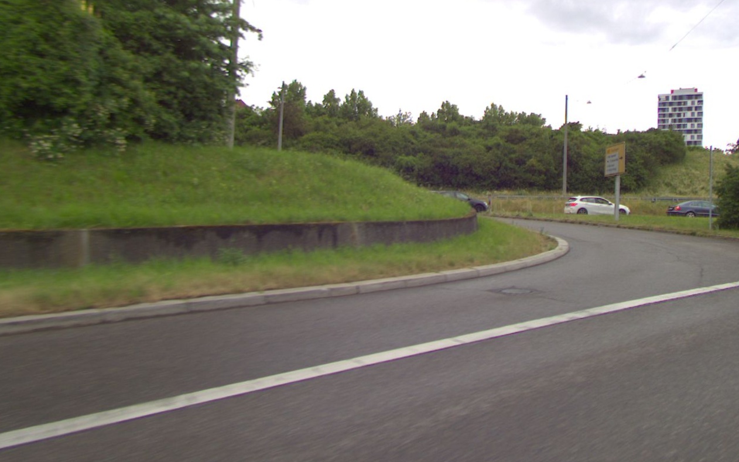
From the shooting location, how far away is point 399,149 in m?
63.5

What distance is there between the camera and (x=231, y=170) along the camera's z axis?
44.6ft

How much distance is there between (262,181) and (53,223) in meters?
5.11

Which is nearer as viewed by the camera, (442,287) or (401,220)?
(442,287)

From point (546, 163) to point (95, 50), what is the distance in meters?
53.4

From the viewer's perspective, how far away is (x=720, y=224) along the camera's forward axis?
23.3 m

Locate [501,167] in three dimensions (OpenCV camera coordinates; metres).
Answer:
(14.21, -6.58, 61.22)

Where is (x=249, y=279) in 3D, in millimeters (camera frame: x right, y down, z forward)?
(-1750, 667, 8726)

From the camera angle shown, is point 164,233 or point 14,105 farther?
point 14,105

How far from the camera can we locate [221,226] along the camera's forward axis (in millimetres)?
10289

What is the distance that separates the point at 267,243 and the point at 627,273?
22.5 ft

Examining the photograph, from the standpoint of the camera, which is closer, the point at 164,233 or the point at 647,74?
the point at 164,233

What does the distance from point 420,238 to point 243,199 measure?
3.96 meters

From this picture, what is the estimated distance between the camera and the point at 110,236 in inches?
363

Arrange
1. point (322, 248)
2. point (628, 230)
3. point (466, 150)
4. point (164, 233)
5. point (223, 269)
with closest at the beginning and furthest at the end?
point (223, 269)
point (164, 233)
point (322, 248)
point (628, 230)
point (466, 150)

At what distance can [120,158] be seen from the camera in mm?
12396

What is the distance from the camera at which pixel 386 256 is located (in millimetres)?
10638

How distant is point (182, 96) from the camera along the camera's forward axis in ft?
49.7

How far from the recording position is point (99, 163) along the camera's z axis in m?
11.9

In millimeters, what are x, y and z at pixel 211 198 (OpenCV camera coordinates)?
(-3195, -639, 12028)

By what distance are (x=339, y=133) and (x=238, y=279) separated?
56572mm

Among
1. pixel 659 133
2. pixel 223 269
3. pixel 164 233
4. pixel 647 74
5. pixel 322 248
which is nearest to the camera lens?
pixel 223 269

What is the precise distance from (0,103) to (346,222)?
692 centimetres
